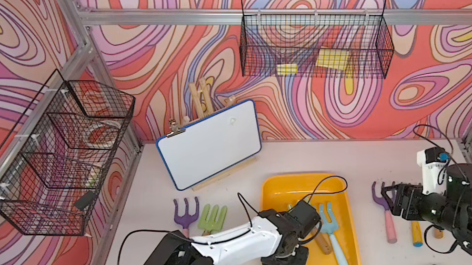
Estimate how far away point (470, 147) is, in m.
1.268
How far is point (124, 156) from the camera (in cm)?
121.0
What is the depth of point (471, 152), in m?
1.258
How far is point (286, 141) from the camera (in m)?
1.262
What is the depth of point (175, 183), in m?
1.022
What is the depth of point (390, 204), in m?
0.714
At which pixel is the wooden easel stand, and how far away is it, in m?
(201, 93), 0.923 m
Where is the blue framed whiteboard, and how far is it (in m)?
(186, 153), 0.928 m
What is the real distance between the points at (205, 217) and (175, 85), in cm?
42.5
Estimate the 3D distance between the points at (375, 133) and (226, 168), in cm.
53.9
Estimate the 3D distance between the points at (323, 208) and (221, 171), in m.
0.341
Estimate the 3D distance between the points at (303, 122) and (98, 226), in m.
0.720
